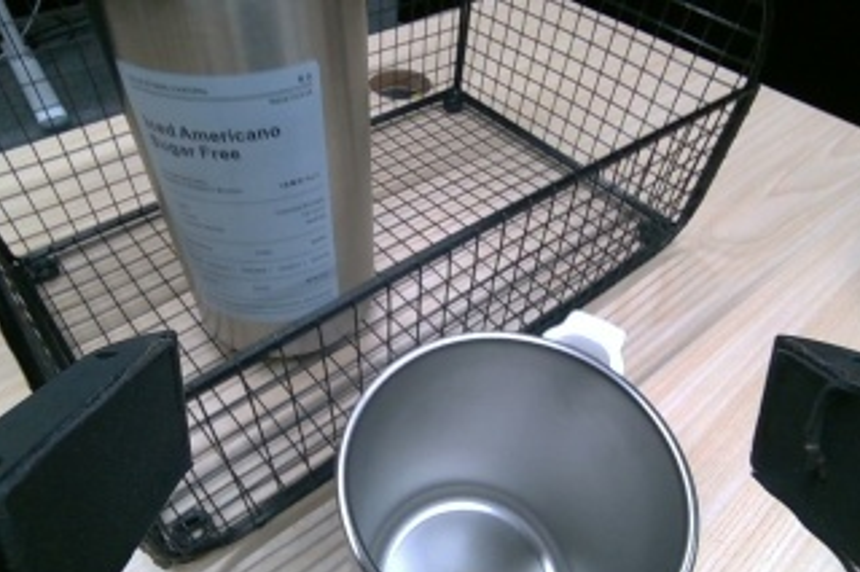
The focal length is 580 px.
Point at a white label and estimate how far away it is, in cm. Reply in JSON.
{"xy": [232, 127], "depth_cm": 17.7}
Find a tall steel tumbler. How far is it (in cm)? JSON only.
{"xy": [243, 73], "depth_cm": 16.5}
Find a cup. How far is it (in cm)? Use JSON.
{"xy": [517, 500], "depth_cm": 22.5}
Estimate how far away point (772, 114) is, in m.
0.458
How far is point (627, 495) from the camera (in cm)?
17.1
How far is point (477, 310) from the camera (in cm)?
30.6
